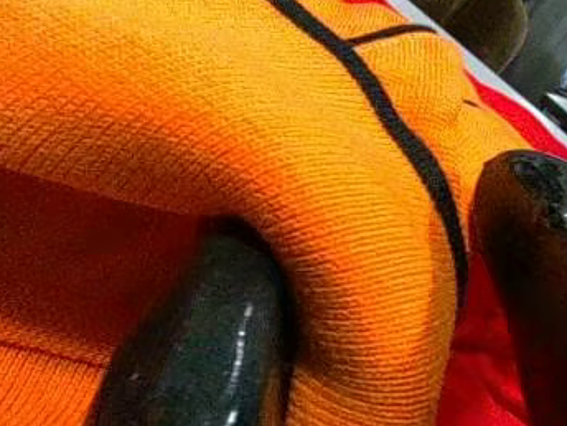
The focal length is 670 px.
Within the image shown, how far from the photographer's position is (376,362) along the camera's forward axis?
0.078m

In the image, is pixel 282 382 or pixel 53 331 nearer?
pixel 282 382

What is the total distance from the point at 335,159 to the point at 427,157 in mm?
25

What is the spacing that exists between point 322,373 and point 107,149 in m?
0.036

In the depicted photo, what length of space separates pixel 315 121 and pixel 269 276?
0.020 meters

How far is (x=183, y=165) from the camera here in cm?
7.8

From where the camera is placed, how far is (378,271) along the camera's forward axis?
0.078m

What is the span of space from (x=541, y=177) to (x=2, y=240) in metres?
0.080

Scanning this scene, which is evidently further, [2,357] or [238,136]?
[2,357]

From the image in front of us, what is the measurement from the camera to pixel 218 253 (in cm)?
7.6

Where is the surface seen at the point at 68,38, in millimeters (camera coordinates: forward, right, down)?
(78, -25, -20)

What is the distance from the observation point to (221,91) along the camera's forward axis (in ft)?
0.257

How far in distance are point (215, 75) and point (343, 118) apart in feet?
0.058

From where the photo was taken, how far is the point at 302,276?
0.078 meters

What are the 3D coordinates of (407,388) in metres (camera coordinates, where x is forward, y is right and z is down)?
(0.080, 0.015, 0.021)

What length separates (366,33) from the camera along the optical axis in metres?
0.121

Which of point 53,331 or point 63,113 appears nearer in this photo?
point 63,113

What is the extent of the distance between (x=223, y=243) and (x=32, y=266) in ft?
0.143

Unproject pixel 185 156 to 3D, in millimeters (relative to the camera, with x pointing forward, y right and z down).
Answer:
(77, -11, -7)

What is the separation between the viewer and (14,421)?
9.7 cm

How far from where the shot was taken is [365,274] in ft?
0.253
